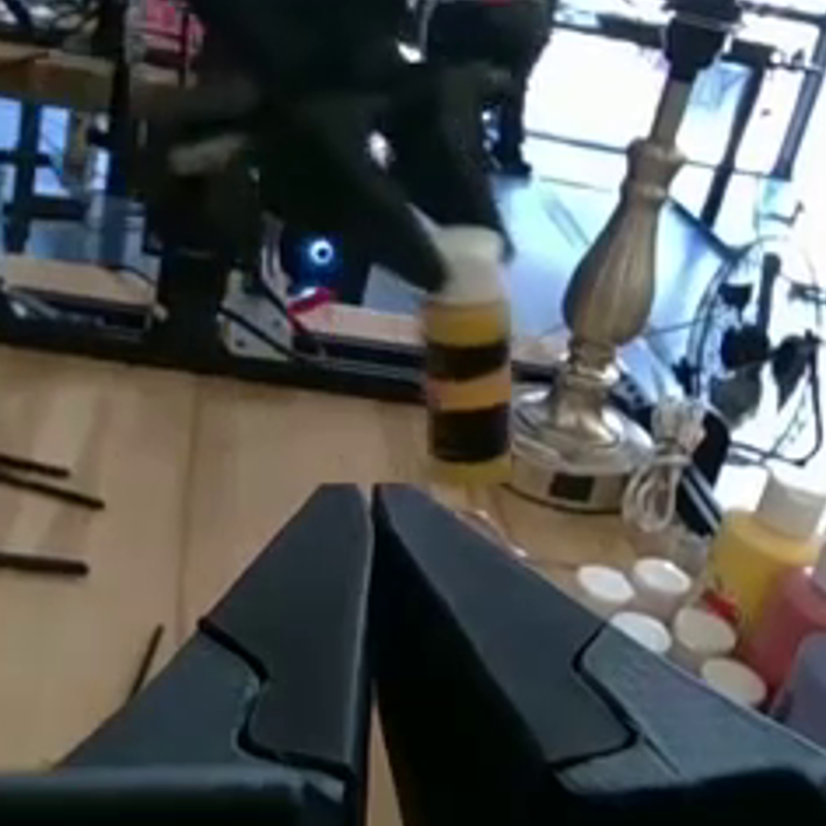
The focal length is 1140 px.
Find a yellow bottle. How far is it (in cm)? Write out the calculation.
Position in the image: (764, 544)
Opposite edges: (707, 605), (817, 488)
Apparent size = sqrt((817 - 707)**2 + (605 - 488)**2) = 161 px
True size ~ 7.2 cm
Depth = focal length * true size / apparent size = 1140 * 7.2 / 161 = 51.0 cm
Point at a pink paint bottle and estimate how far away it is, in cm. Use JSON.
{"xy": [813, 607], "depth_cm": 46.4}
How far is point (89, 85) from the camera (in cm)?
177.6
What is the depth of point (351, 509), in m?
0.10
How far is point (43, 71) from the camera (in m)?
1.78
